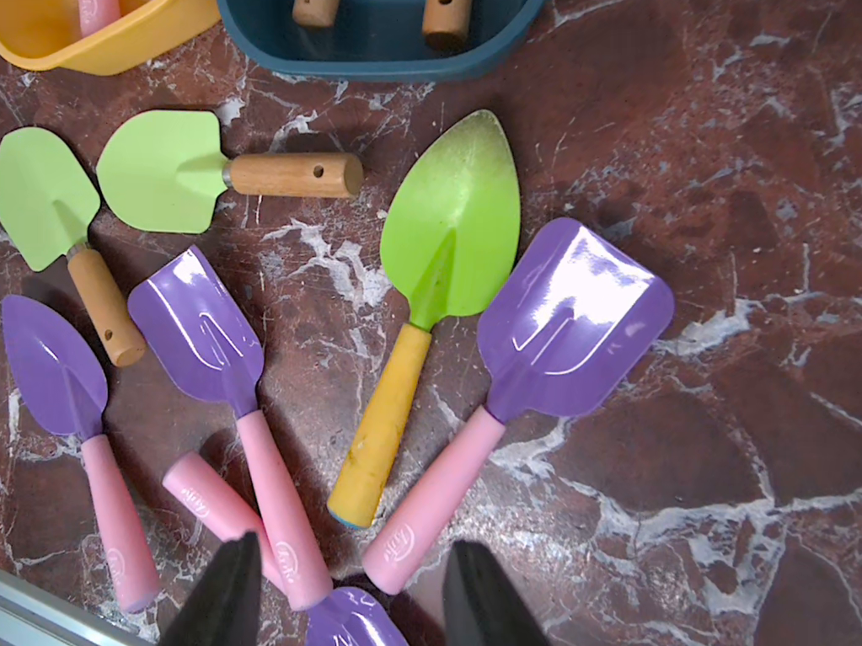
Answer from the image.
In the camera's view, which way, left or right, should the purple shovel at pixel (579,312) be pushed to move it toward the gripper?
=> left
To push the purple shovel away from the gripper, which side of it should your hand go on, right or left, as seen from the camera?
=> left
